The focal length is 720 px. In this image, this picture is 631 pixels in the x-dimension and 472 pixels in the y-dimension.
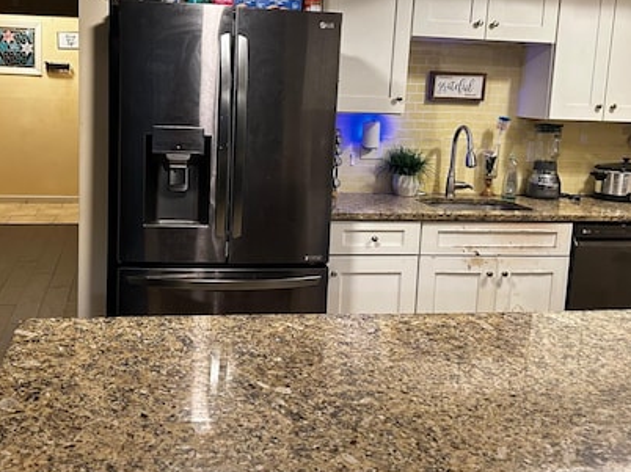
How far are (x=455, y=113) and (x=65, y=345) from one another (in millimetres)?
3089

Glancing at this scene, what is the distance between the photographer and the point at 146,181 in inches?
116

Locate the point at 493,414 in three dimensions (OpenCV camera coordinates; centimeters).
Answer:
(32, 32, 137)

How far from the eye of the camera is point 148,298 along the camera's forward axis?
3025 mm

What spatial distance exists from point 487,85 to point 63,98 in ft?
16.8

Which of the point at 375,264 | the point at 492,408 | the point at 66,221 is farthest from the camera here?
the point at 66,221

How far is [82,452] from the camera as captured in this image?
3.71 ft

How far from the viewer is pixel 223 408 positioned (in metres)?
1.32

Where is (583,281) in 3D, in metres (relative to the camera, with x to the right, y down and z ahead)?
(1.36, 0.23, 3.85)

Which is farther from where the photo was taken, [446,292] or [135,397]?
[446,292]

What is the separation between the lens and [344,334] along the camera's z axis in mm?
1753

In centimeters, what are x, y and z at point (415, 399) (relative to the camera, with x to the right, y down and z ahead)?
(19, 31, 142)

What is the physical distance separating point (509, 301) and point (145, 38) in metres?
2.25

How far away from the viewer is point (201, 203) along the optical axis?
9.94ft

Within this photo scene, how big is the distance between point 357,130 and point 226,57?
4.31 feet

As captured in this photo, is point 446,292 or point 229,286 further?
point 446,292

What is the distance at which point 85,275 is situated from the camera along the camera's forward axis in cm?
330

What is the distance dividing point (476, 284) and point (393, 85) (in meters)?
1.09

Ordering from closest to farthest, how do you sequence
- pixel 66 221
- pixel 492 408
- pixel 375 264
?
pixel 492 408 → pixel 375 264 → pixel 66 221

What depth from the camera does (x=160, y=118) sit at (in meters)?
2.88

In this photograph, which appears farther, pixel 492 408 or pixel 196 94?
pixel 196 94

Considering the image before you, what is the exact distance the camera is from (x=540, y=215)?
3719 millimetres

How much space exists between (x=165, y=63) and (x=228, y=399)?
1845 millimetres
